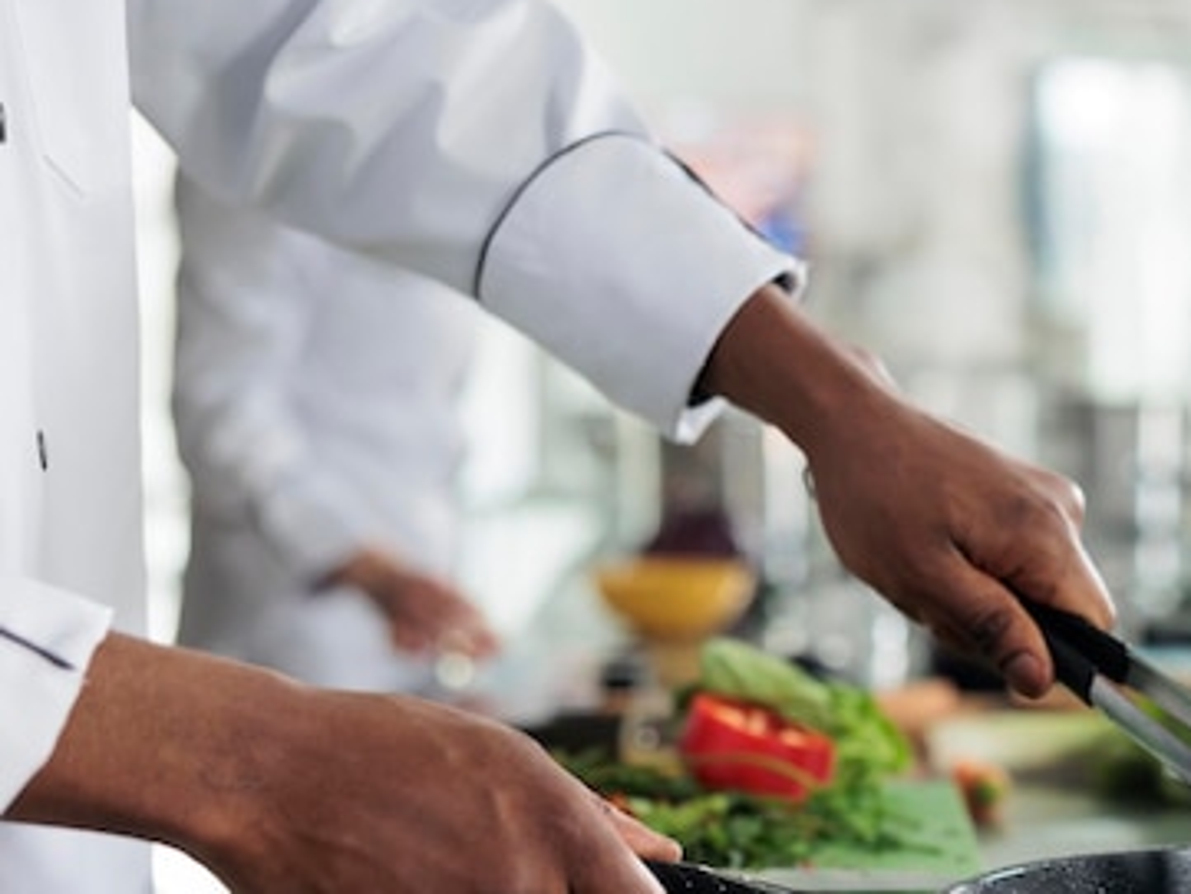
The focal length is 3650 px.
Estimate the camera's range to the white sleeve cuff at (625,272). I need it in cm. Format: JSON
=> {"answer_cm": 134.3}
